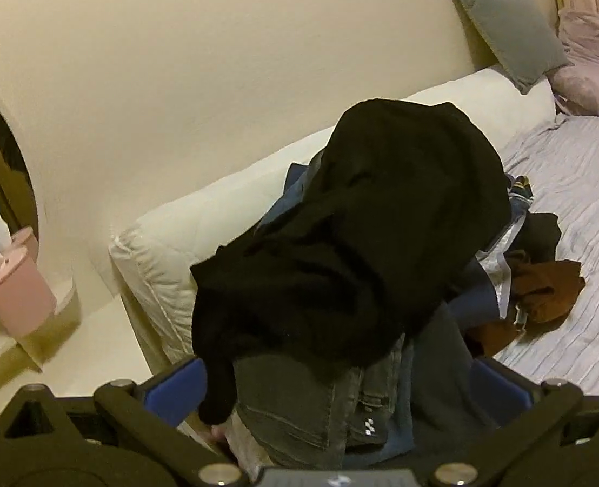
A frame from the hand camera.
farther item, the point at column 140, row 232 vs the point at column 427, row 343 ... point at column 140, row 232
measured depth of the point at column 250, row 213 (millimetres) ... 918
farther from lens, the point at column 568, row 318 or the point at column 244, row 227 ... point at column 244, row 227
